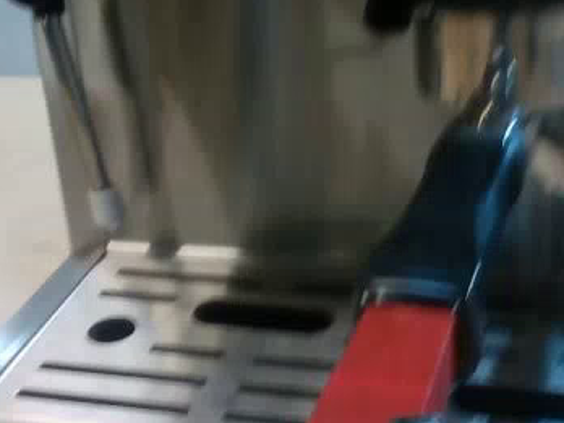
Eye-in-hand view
Now find how far the spot at (522,94) is from the steam wand at (73,78).
(a) 7.6 inches
(b) 4.6 inches
Answer: a
If you stretched a string from the spot at (183,2) straight to the spot at (93,154), how long would it be?
(a) 2.9 inches
(b) 6.0 inches
Answer: a
Where along the depth axis is the steam wand at (73,78), counting from the camera?
(a) 1.9 inches
(b) 15.9 inches
(c) 3.9 inches
(d) 7.8 inches
Answer: b
Determine the distance from the spot at (331,13) to the spot at (253,182).
(a) 4.7 inches
(b) 3.2 inches
Answer: b
In this picture, how far from the camera is the spot at (93,154)?
(a) 7.6 inches
(b) 16.3 inches
Answer: b
distance camera the spot at (331,13)
(a) 14.6 inches
(b) 68.8 inches
(c) 6.7 inches
(d) 31.7 inches
Answer: a
Tell me how far into the scene the spot at (253,182) sits, measured from the camera.
(a) 3.7 inches
(b) 16.3 inches
(c) 7.7 inches
(d) 34.3 inches
Answer: b
From where the camera sits, does the spot at (522,94) lie nearer than the spot at (193,258)?
(a) Yes
(b) No
Answer: a
